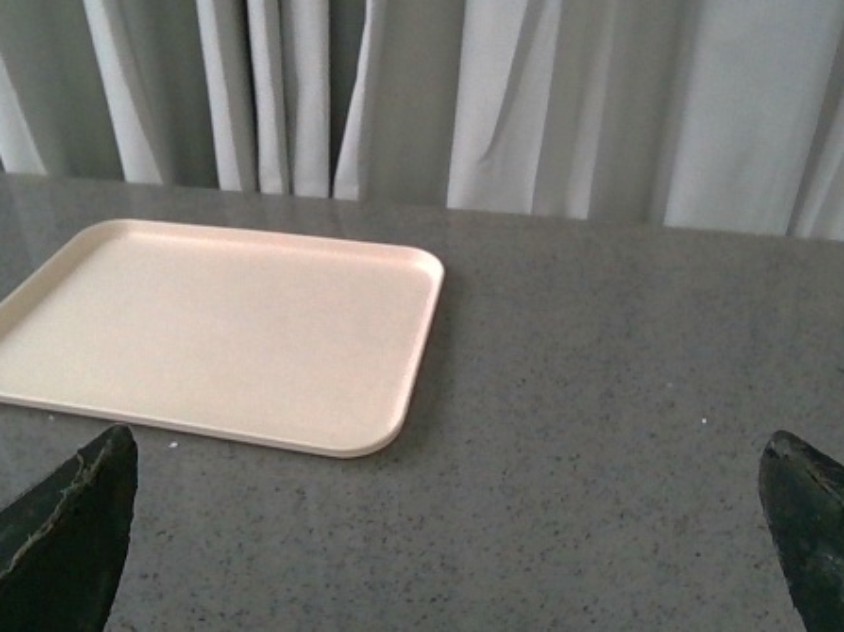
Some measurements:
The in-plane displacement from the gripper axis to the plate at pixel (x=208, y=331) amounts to 13 centimetres to the left and 22 centimetres down.
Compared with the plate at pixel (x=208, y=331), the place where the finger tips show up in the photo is lower.
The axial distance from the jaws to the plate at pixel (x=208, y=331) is 36 centimetres.
